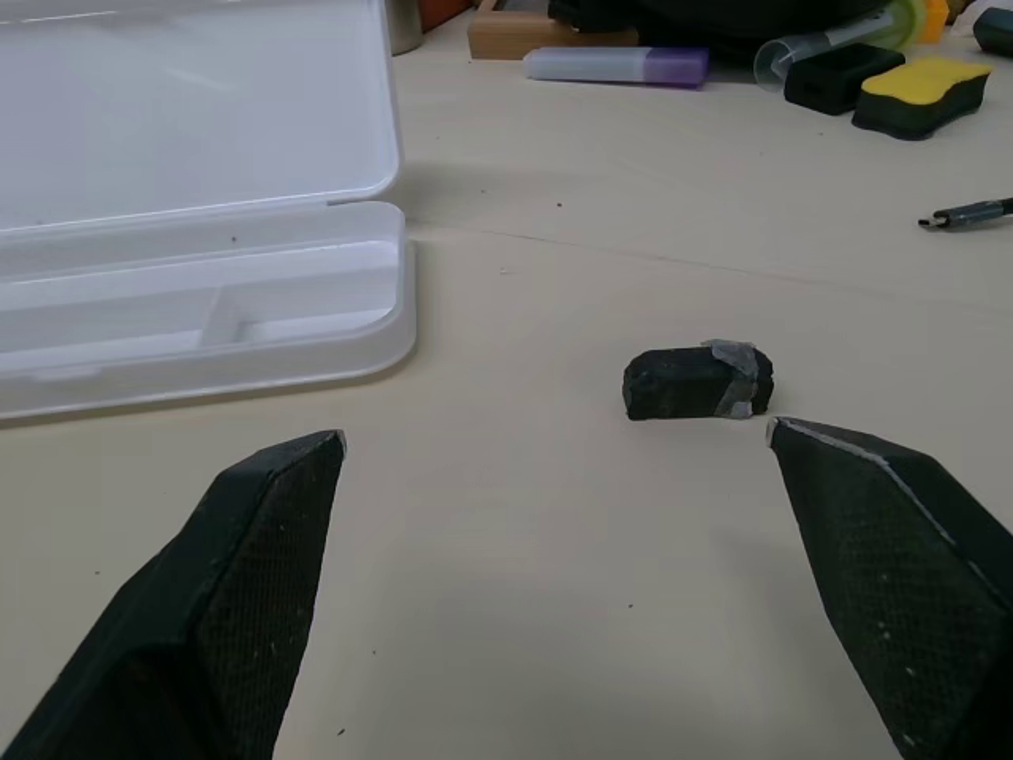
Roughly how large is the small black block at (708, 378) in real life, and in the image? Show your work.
True span ≈ 4.1 cm
Edges: (624, 380), (772, 378)
Apparent span = √((772 - 624)² + (380 - 378)²) = 148 px
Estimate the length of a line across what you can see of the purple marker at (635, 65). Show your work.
True span ≈ 11.6 cm
Edges: (524, 60), (708, 69)
Apparent span = √((708 - 524)² + (69 - 60)²) = 184 px
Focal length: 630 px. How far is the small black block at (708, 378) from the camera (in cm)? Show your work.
Depth = focal length × true span / apparent span = 630 × 4.1 / 148 = 17.5 cm
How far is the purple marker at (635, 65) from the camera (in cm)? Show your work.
Depth = focal length × true span / apparent span = 630 × 11.6 / 184 = 39.7 cm
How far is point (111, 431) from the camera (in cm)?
18.6
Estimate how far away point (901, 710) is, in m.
0.07
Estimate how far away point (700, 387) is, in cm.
17.3
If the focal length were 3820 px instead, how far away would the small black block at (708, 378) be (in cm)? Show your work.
Depth = focal length × true span / apparent span = 3820 × 4.1 / 148 = 105.8 cm
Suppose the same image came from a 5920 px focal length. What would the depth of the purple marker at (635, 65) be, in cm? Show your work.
Depth = focal length × true span / apparent span = 5920 × 11.6 / 184 = 373.2 cm
